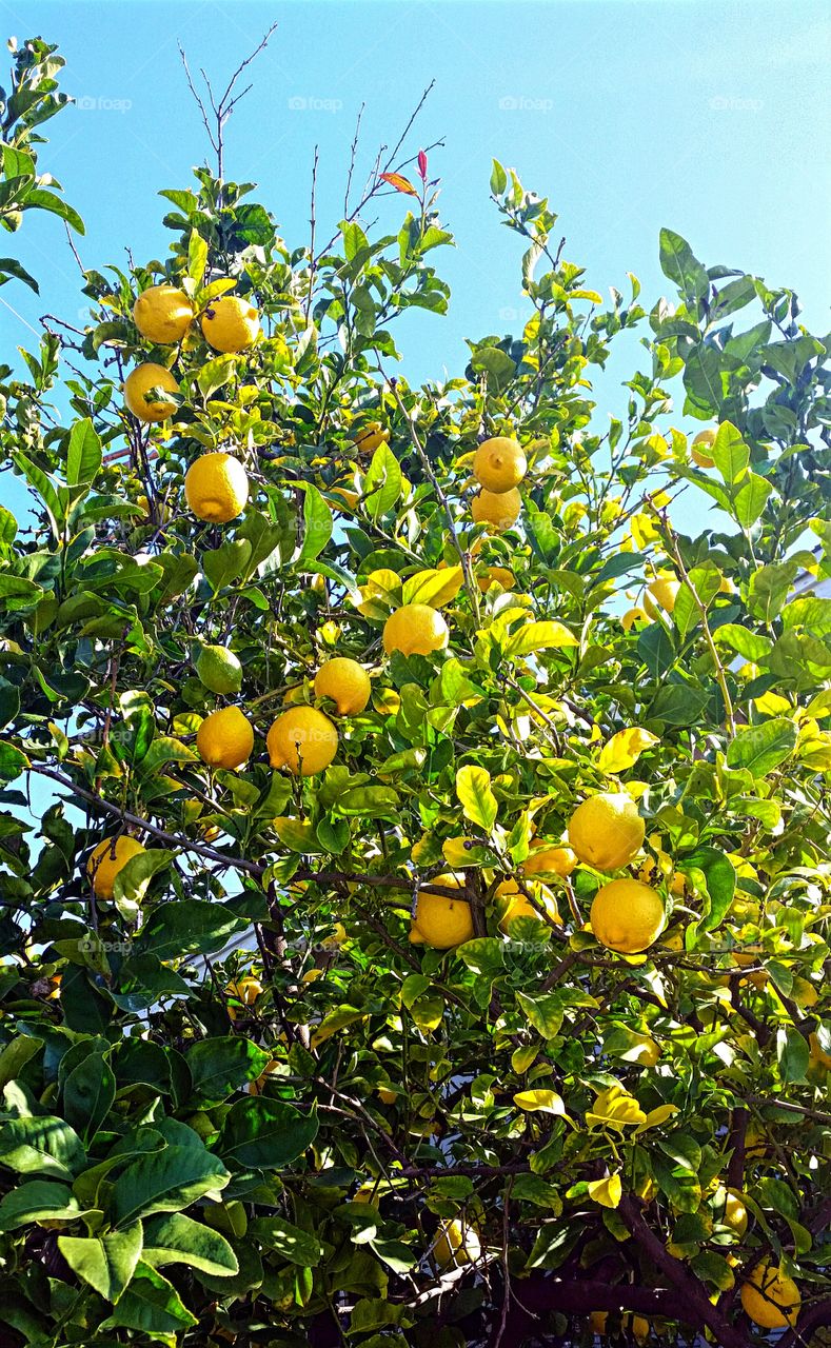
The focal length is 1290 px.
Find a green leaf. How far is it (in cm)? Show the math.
Location: (164, 1183)
Endpoints: (110, 1204), (221, 1163)
Apparent size = √((221 − 110)² + (1204 − 1163)²) = 118 px
True size ≈ 9.0 cm
Depth = focal length × true size ÷ apparent size = 1290 × 9.0 ÷ 118 = 98.4 cm
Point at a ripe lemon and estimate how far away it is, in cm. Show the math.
Location: (606, 831)
Endpoints: (594, 866), (622, 792)
Apparent size = √((622 − 594)² + (866 − 792)²) = 79 px
True size ≈ 7.2 cm
Depth = focal length × true size ÷ apparent size = 1290 × 7.2 ÷ 79 = 117.6 cm
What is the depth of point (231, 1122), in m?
1.22
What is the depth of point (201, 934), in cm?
126.0
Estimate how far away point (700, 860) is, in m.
1.19
